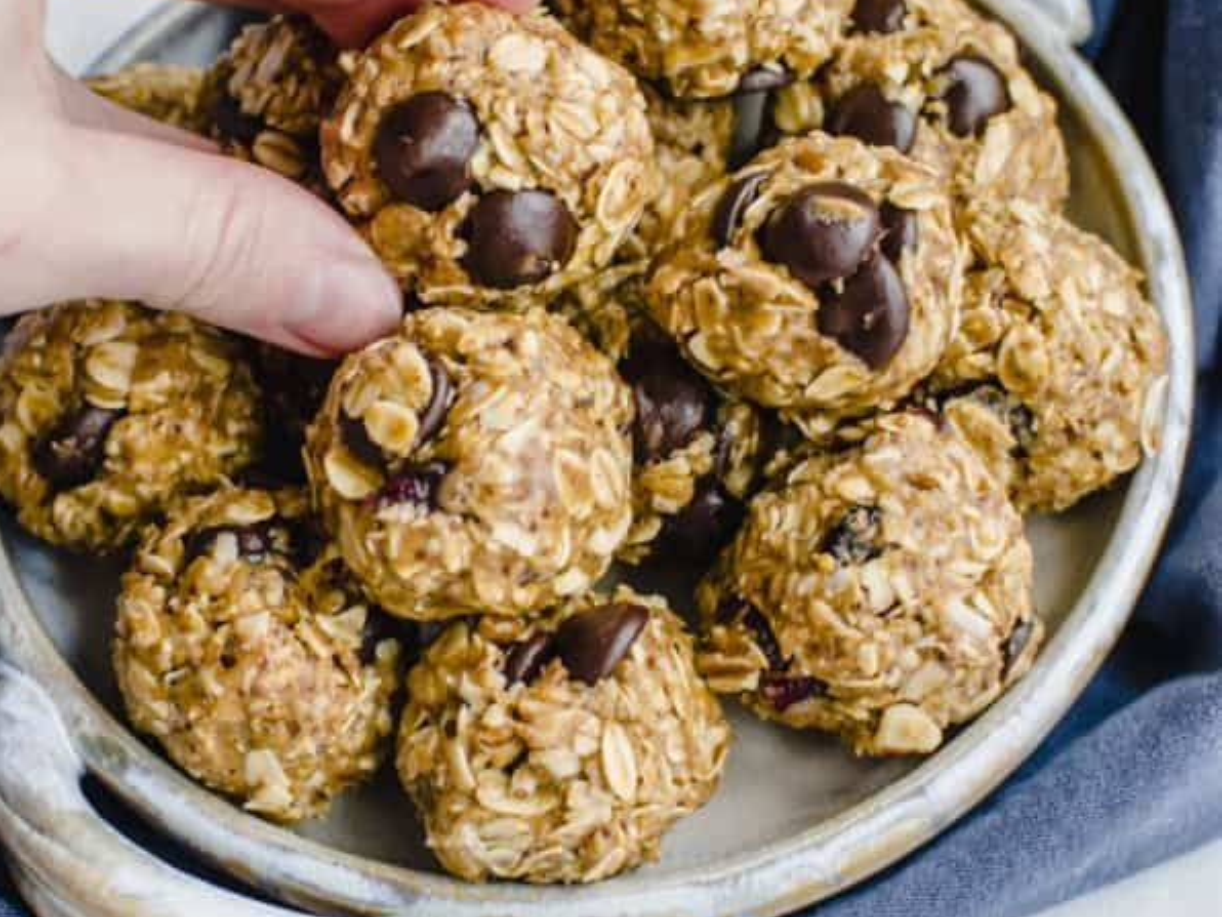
How far would I have to move to get from the powerball cookie at 876,591 to the speckled glaze bowl rim at 655,889 in a straight line, in cm? No need to be exact. Reply in plain English.
=> Best guess: 5 centimetres.
Give the depth of the powerball cookie at 876,591 relative to the camera. (in cm) No need to be exact. Reply in plain English.
=> 41 centimetres.
In the actual world, the bowl handle at 201,913 is how far from point 694,54, in cm? No need to be exact. Reply in plain English.
=> My estimate is 13 centimetres.
